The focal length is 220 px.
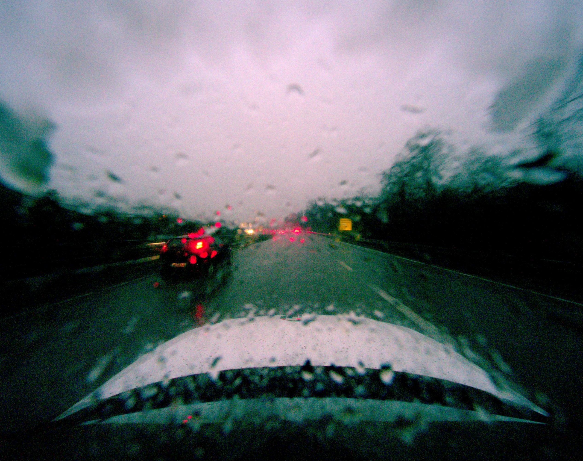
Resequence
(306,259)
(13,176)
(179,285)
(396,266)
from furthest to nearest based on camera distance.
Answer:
(13,176)
(306,259)
(396,266)
(179,285)

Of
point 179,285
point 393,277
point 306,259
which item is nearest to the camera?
point 179,285

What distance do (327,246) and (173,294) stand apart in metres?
39.4

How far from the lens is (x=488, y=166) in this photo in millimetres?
36716

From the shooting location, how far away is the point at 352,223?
141ft

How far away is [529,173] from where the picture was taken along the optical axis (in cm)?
2446

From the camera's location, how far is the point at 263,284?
6.53 metres

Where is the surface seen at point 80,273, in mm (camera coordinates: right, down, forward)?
(-6543, 1311, 7084)

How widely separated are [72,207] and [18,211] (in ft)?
11.3

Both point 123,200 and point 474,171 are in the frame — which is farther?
point 474,171

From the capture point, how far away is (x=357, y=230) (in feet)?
141

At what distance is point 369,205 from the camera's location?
1658 inches

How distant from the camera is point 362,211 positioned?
42.5 meters

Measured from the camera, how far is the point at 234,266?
1004 cm

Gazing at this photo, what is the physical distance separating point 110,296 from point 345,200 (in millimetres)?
40998

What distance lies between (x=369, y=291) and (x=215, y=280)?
444cm

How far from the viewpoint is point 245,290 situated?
5.96m

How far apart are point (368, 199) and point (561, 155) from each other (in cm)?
2378

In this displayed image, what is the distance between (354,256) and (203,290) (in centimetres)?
3968

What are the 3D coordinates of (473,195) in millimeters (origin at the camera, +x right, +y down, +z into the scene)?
(31248, -5944, 37744)

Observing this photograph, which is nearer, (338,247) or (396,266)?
(396,266)

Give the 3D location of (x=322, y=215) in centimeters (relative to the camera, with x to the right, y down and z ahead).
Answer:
(625, -300, 4390)
